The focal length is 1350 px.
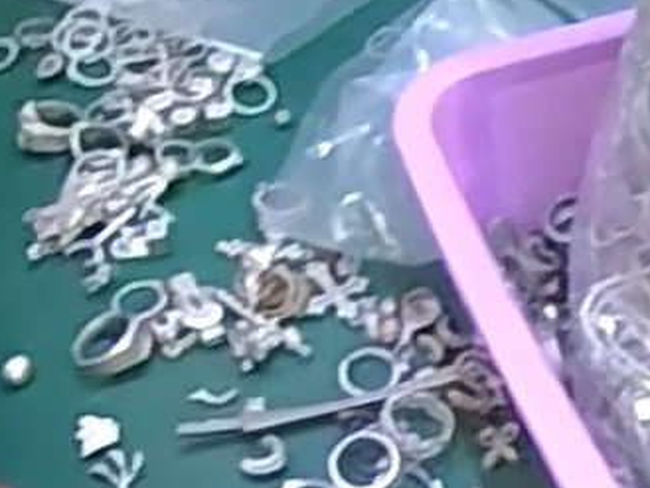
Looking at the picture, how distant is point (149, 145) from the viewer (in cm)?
55.2

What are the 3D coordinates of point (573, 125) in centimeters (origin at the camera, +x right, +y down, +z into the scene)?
(8.8, -4.2, 47.4)

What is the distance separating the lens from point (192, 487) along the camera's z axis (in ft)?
1.459

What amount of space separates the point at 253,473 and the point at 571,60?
176mm

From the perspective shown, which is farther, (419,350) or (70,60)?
(70,60)

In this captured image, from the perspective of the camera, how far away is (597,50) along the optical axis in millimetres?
464

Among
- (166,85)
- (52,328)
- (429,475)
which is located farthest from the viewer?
(166,85)

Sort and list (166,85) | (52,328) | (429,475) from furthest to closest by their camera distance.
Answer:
1. (166,85)
2. (52,328)
3. (429,475)

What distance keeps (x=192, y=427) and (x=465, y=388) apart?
3.61 inches

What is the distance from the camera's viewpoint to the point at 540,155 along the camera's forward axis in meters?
0.477

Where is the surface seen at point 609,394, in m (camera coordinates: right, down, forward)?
(0.081, 0.042, 0.386)

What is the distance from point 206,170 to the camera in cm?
54.6

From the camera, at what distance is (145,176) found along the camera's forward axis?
0.538 meters

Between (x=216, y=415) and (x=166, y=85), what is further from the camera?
(x=166, y=85)

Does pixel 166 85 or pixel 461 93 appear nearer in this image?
pixel 461 93

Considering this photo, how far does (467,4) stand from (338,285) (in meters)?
0.112

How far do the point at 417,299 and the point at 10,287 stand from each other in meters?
0.153

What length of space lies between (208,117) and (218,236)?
0.070 meters

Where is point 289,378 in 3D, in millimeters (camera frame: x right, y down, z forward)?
(-12, 46, 473)

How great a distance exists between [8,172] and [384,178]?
17.1 centimetres

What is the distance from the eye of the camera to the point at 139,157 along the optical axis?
0.548 meters

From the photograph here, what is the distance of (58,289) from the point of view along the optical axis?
0.508 meters

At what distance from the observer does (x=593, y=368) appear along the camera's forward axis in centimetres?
38.6
